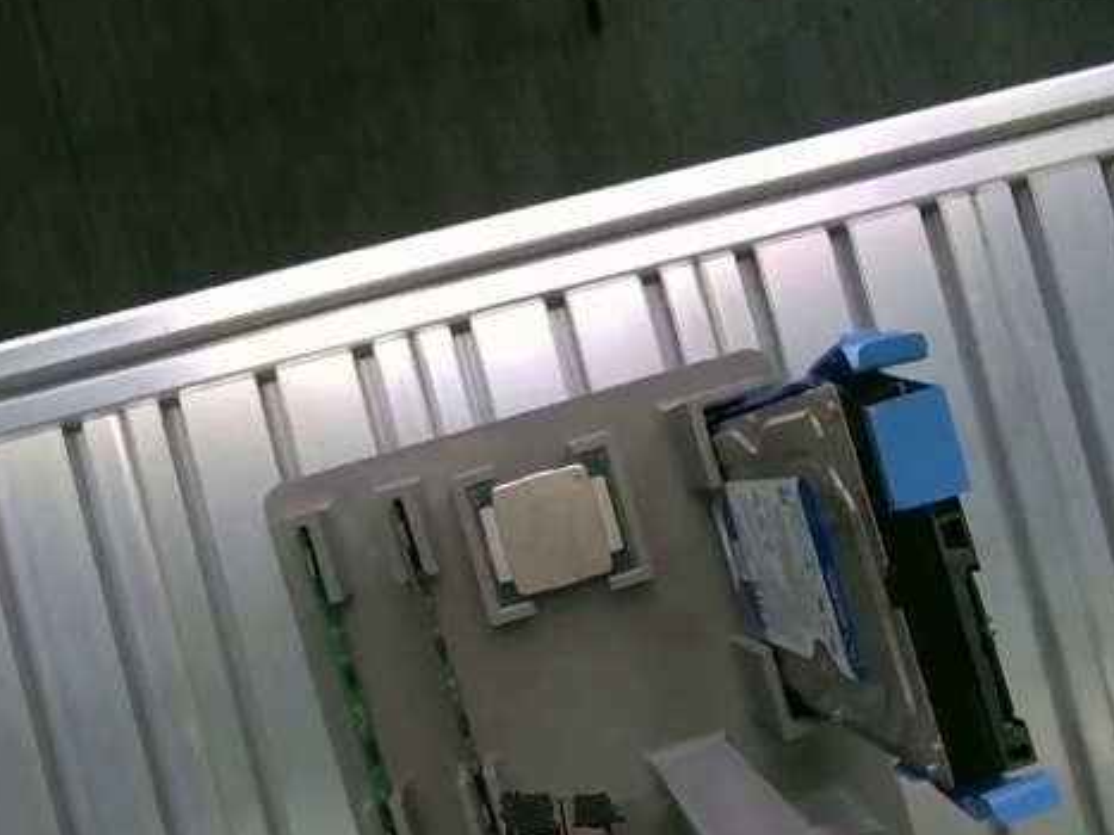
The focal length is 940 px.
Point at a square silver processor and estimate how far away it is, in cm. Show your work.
Location: (549, 530)
Edges: (489, 547), (612, 511)
Size in pixels = √((612 − 489)² + (547 − 511)²) = 128 px
True size ≈ 4.9 cm
Depth = focal length × true size / size in pixels = 940 × 4.9 / 128 = 36.0 cm
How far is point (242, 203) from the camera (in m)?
1.214
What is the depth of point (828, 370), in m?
0.238
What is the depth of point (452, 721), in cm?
36.2
